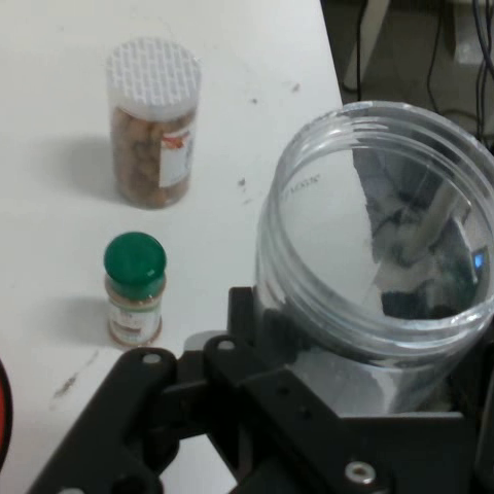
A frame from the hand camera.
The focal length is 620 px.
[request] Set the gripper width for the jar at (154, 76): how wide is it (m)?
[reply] 0.061 metres
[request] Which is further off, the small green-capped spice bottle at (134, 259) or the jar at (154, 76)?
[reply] The jar
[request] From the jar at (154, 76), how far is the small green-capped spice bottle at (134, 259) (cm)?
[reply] 13.3 centimetres
